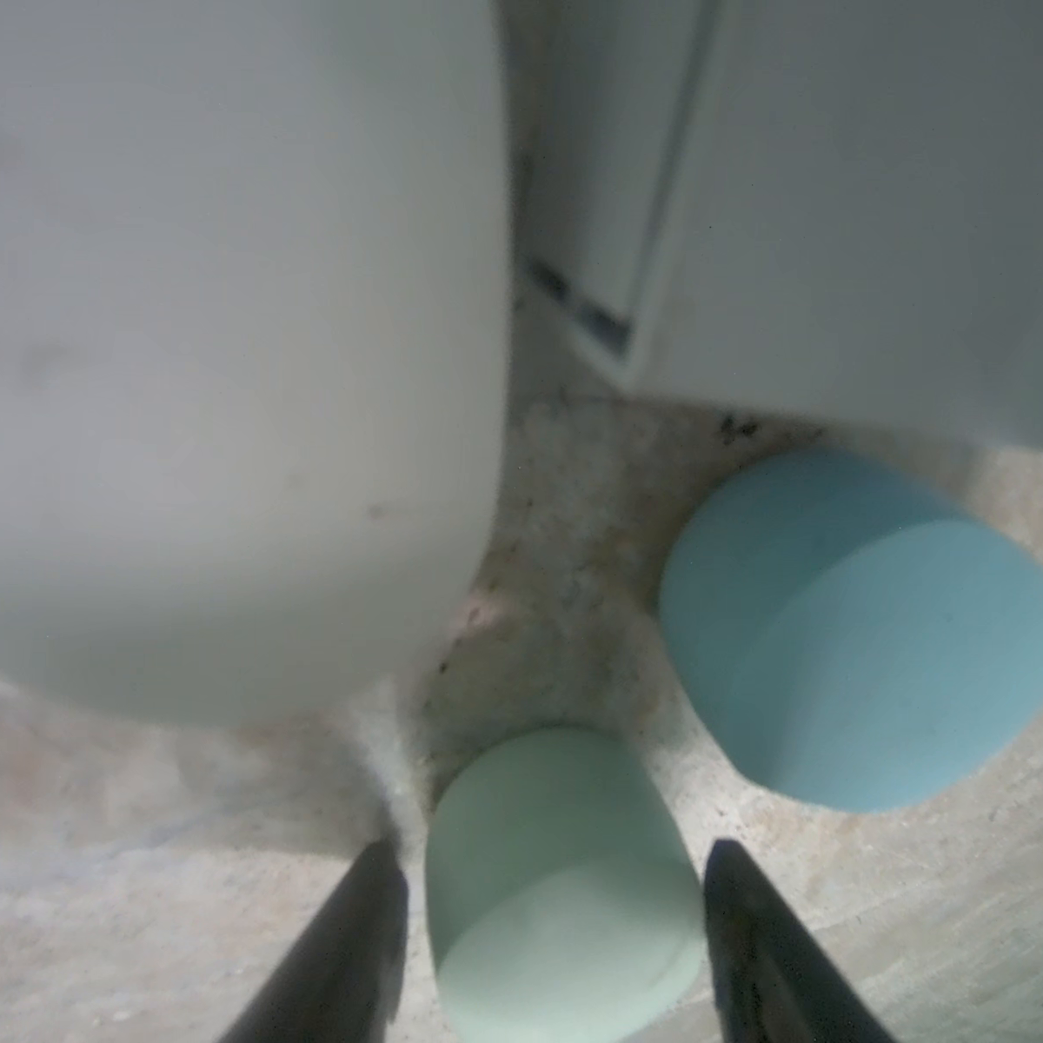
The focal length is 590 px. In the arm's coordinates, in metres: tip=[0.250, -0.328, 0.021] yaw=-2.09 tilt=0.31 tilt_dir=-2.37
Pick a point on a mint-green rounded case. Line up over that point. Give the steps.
Mint-green rounded case: pixel (555, 884)
Going straight down, the gripper lands at: (550, 862)
Offset right in the image ~ -0.003 m
Offset up in the image ~ 0.019 m (as if seen from straight overhead; perspective puts the point's pixel below the landing spot)
Image right, in the arm's axes = (cos(yaw), sin(yaw)) = (cos(-2.09), sin(-2.09)) = (-0.496, -0.868)
Image up, in the arm's axes = (-sin(yaw), cos(yaw)) = (0.868, -0.496)
Move = offset right * image right + offset up * image up = -0.003 * (-0.496, -0.868) + 0.019 * (0.868, -0.496) = (0.018, -0.007) m
Target = tip + move = (0.250, -0.328) + (0.018, -0.007) = (0.268, -0.335) m
Distance to move = sqrt(0.018**2 + (-0.007)**2) = 0.019 m
Lined up to begin with (within 0.02 m)? 0.019 < 0.02, so yes
